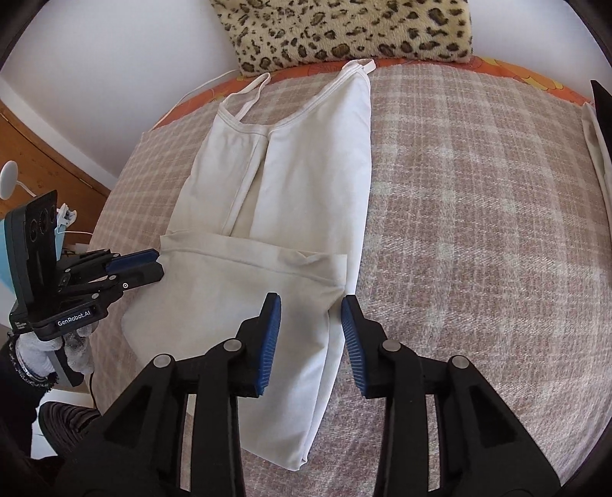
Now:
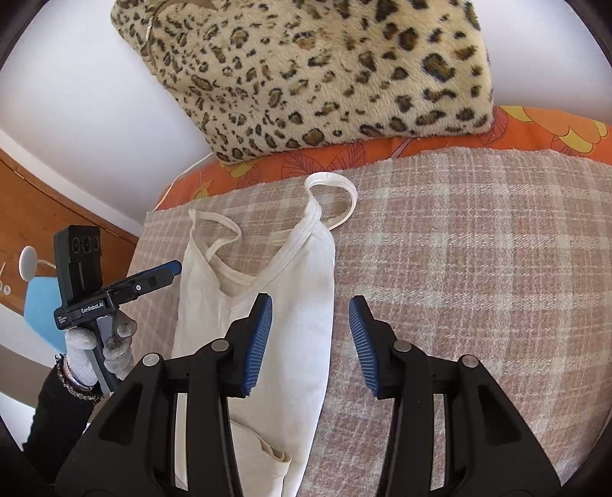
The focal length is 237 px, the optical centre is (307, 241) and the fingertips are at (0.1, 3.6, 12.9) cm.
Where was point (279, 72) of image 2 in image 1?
[327, 2]
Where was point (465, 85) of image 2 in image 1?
[453, 29]
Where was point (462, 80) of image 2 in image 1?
[452, 26]
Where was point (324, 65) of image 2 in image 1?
[361, 4]
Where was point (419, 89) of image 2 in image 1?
[424, 26]
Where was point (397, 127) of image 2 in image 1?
[406, 49]
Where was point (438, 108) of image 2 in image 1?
[435, 40]
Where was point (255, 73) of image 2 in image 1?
[307, 0]
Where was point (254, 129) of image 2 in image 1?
[290, 41]
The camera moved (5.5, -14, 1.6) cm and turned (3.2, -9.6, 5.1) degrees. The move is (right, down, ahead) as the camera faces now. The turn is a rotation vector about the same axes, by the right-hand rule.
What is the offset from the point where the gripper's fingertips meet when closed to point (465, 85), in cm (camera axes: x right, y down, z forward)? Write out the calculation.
Match in image 1: (453, 29)
Lens distortion: too large to triangulate
Depth ~ 11.6 cm
Right of the camera ~ 11.6 cm
Down from the camera ~ -11.5 cm
Offset = (right, down, depth) - fingertips = (11.6, -11.5, 11.6) - (0.1, 3.6, 12.9) = (11.5, -15.1, -1.3) cm
Between the fingers? no
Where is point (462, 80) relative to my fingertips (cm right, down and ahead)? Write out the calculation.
Match in image 1: (452, 26)
Lens distortion: too large to triangulate
Depth ~ 11.3 cm
Right of the camera ~ 11.2 cm
Down from the camera ~ -11.7 cm
Offset = (right, down, depth) - fingertips = (11.2, -11.7, 11.3) - (0.1, 3.6, 12.9) = (11.1, -15.3, -1.6) cm
Between the fingers? no
